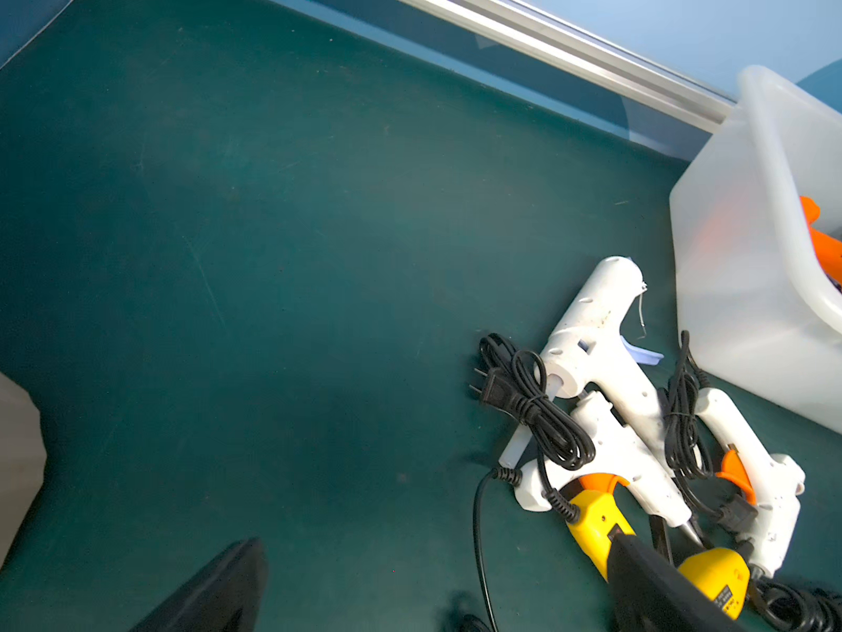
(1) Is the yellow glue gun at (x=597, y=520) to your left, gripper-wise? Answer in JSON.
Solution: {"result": false}
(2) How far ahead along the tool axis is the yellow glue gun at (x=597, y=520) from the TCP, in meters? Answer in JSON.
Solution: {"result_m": 0.074}
